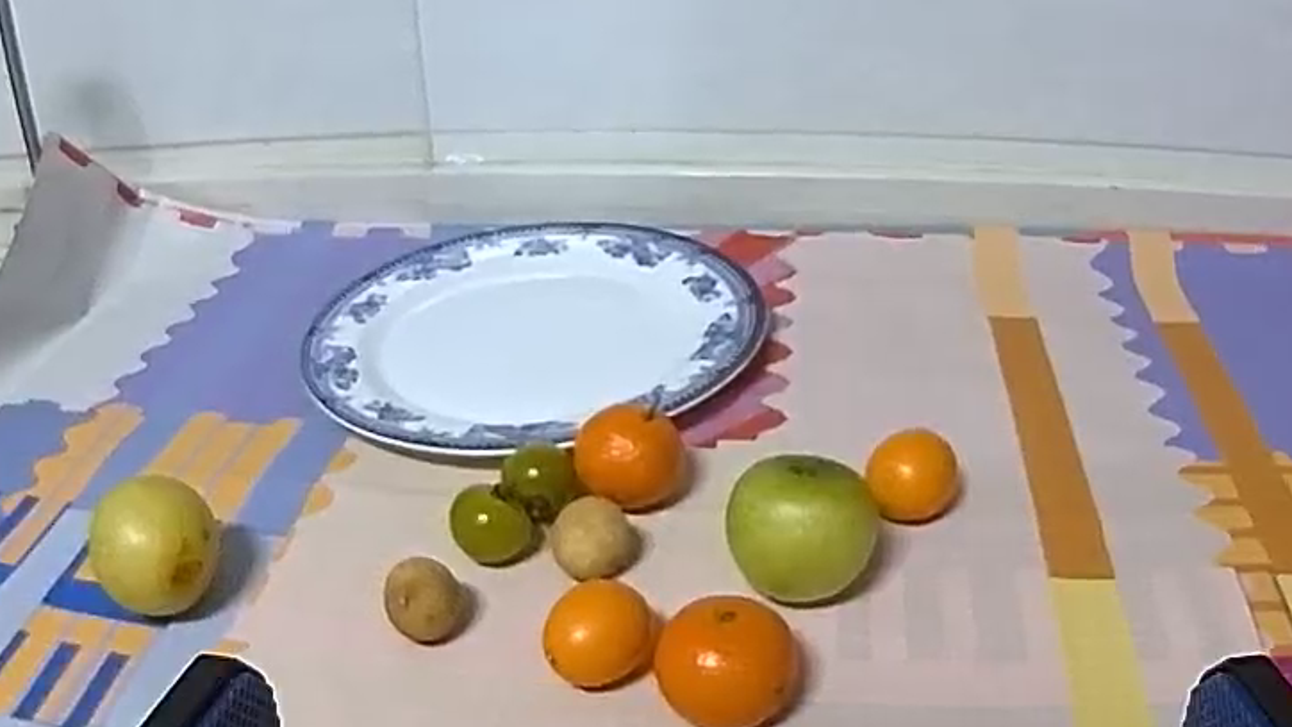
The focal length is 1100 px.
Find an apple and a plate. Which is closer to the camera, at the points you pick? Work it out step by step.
Apple: pixel (800, 520), depth: about 34.0 cm
Plate: pixel (482, 342), depth: about 51.7 cm
Compare the depths: 34.0 < 51.7
Closer to the camera: apple
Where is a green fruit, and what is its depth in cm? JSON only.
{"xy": [493, 527], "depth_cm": 36.9}
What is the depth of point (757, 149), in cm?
60.1
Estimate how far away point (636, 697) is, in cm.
32.3
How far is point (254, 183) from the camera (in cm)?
62.4
